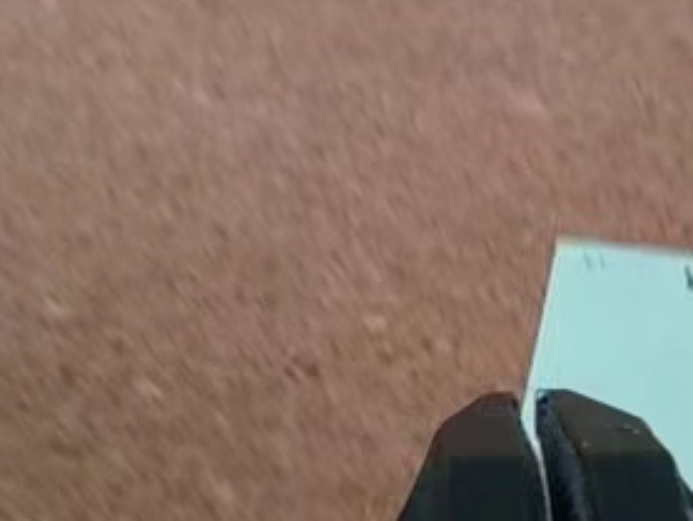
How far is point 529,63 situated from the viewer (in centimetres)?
20.5

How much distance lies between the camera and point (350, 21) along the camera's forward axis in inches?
8.78

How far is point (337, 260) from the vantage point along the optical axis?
16.6 centimetres

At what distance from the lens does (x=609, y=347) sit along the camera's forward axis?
146 millimetres

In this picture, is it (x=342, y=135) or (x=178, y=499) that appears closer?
(x=178, y=499)

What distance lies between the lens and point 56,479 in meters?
0.138

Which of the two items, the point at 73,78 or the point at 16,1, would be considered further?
the point at 16,1

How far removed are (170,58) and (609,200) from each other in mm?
101

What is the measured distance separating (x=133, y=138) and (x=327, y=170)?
4.1 cm

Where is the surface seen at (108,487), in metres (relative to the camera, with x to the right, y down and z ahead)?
(-0.033, 0.032, 0.136)

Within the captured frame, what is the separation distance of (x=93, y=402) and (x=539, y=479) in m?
0.089

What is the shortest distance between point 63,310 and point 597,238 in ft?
0.293

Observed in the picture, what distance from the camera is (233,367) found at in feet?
0.493

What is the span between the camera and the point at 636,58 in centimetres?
20.3

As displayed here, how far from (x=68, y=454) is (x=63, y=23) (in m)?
0.125

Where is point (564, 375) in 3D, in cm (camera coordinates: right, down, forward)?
(3.3, 1.7, 14.3)

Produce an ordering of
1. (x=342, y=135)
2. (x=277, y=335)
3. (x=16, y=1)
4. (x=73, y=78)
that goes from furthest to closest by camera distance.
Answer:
(x=16, y=1), (x=73, y=78), (x=342, y=135), (x=277, y=335)

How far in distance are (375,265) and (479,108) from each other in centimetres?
4.8

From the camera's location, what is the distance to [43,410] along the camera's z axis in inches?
5.82

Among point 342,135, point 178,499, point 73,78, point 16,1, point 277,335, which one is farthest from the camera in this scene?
point 16,1

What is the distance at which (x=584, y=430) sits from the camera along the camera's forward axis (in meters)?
0.084

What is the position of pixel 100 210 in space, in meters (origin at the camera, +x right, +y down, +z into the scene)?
(-0.044, -0.009, 0.181)

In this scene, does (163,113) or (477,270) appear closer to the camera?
(477,270)
